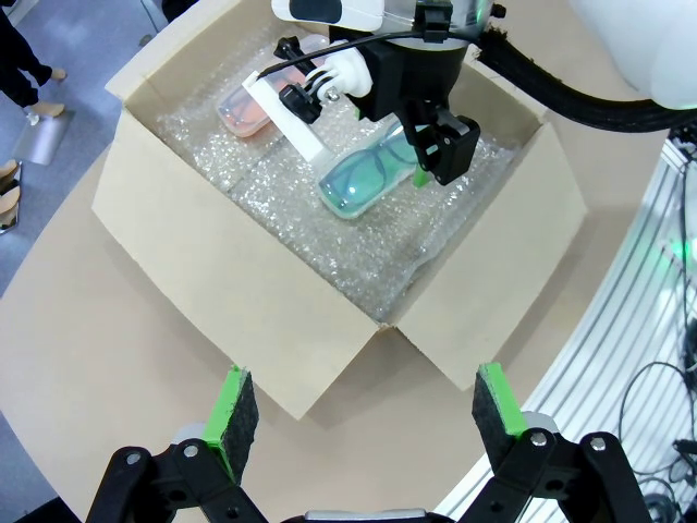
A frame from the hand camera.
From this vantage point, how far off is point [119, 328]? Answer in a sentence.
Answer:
The camera sees point [119, 328] at a depth of 40.2 centimetres.
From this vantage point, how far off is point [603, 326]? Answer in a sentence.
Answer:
The camera sees point [603, 326] at a depth of 53.3 centimetres.
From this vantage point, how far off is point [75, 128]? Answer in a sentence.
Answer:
The camera sees point [75, 128] at a depth of 152.4 centimetres.
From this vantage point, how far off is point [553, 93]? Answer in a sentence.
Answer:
The camera sees point [553, 93] at a depth of 20.3 centimetres.
